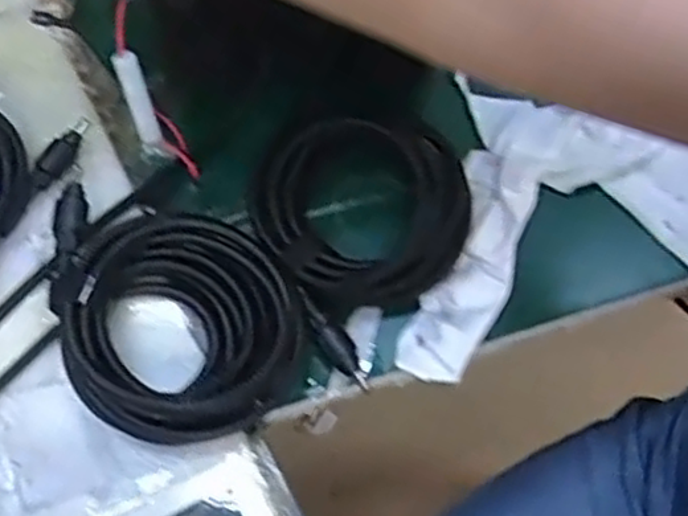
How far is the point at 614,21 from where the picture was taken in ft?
1.078

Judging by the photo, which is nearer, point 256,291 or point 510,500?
point 256,291

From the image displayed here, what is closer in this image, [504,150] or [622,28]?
[622,28]

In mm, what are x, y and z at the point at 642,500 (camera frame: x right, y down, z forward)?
(190, 154, 548)

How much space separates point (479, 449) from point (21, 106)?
0.742 meters

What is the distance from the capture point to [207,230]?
1.501 feet

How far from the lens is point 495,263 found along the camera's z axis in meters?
0.485

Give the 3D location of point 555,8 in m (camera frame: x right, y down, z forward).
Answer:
(0.084, -0.099, 0.342)

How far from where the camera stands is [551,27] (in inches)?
13.66

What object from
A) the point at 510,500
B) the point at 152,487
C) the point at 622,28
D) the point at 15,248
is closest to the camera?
the point at 622,28

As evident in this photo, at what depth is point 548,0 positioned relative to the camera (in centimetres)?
34.2

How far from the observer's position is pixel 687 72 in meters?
0.322

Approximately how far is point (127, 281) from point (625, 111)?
268mm

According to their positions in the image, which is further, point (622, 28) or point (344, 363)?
point (344, 363)

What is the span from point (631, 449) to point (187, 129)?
0.351 metres

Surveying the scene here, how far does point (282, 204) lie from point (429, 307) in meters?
0.101

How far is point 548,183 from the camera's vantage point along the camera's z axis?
503 millimetres

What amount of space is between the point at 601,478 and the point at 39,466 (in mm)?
355

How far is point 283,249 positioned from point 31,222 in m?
0.147

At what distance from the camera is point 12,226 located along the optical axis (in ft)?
1.580

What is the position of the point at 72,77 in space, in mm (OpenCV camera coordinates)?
(-168, -111, 526)

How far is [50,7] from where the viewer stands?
0.548 meters

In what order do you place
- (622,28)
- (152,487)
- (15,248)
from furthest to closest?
(15,248) → (152,487) → (622,28)
